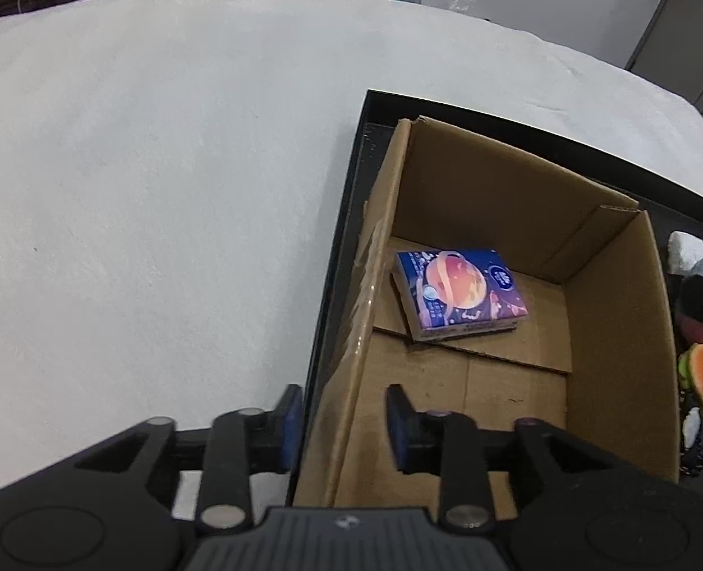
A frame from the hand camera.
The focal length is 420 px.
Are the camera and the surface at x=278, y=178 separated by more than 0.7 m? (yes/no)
no
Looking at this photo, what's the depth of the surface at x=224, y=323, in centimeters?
23.5
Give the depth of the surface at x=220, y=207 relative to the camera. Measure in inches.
11.0
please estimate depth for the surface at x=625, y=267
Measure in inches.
7.9
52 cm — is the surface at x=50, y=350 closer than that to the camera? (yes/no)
yes
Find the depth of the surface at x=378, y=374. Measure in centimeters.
22.0
